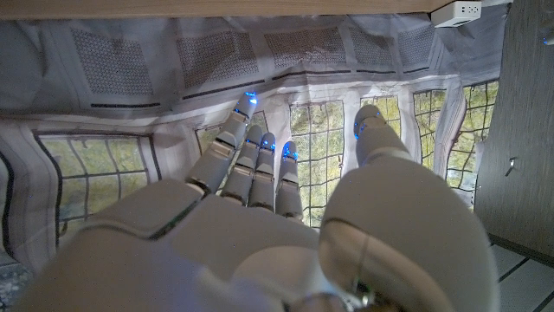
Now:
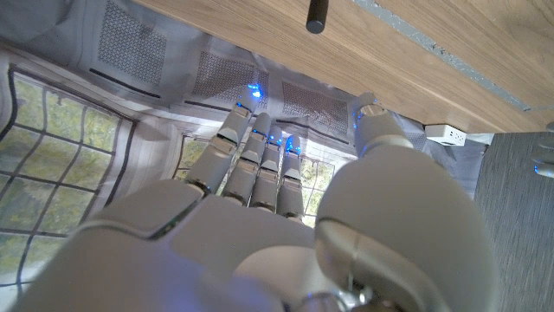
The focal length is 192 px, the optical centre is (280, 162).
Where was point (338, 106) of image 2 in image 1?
[329, 34]
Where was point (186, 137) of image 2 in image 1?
[198, 130]
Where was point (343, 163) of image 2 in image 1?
[350, 93]
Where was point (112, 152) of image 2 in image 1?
[145, 169]
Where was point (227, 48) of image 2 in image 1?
[198, 25]
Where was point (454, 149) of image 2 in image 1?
[470, 26]
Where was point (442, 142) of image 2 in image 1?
[454, 24]
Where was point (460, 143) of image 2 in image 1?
[476, 16]
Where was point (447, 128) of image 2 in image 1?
[457, 5]
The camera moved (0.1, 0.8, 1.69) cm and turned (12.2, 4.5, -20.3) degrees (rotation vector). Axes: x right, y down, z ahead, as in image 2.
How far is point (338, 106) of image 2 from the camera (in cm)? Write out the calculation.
In image 1: (329, 34)
Lens distortion: small, but non-square pixels can throw off triangulation
Depth by eye ≈ 55.4 cm
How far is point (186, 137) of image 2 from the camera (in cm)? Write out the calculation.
In image 1: (198, 130)
Lens distortion: small
Without the rotation = (198, 130) rotated by (-12.2, -4.5, 20.3) degrees = (192, 141)
Disparity in x = 192 - 186 = 6 px, too small to triangulate
Depth by eye ≈ 42.3 cm
